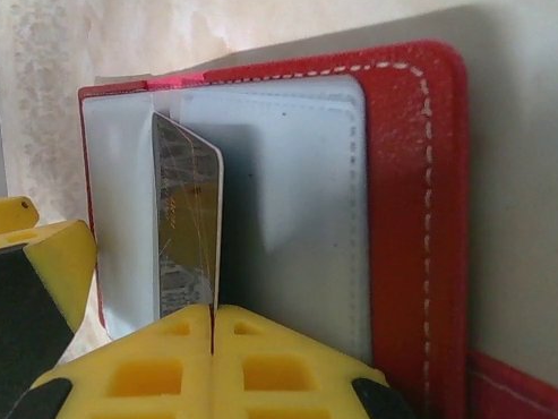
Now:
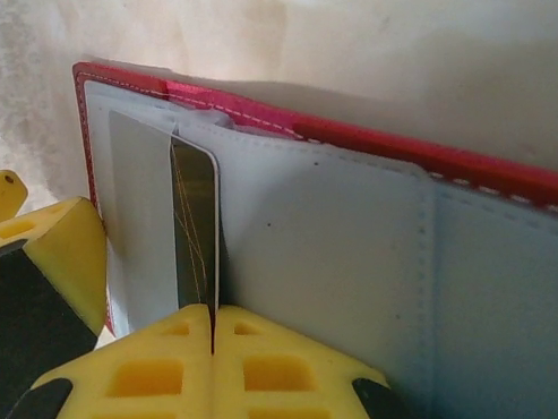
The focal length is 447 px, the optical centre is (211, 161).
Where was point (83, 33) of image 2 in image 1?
[105, 73]
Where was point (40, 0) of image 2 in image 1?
[75, 47]
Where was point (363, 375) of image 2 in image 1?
on the gripper
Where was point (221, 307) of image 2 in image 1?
on the gripper
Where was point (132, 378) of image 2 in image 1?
on the gripper
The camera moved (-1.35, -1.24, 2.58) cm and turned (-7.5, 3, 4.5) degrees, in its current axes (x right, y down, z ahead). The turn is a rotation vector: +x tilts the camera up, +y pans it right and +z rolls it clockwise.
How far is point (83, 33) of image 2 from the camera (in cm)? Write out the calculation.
In image 1: (105, 73)
Lens distortion: small
Without the rotation = (105, 73) rotated by (7.5, -3, -4.5) degrees = (66, 19)
Shift in x = 66 - 83 = -17 px
Pixels from centre = 66 - 211 = -145 px
Depth = (focal length * move right - pixels from centre * move ahead) / shift = (447 * (-1.35) - (-145) * 2.58) / (-17) = (-603.45 - (-374.1)) / (-17) = -229.35 / (-17) = 13.5 cm
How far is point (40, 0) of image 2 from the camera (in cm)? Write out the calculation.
In image 1: (75, 47)
Lens distortion: small
Without the rotation = (75, 47) rotated by (7.5, -3, -4.5) degrees = (31, -8)
Shift in x = 31 - 40 = -9 px, too small to triangulate
Depth: about 17.0 cm
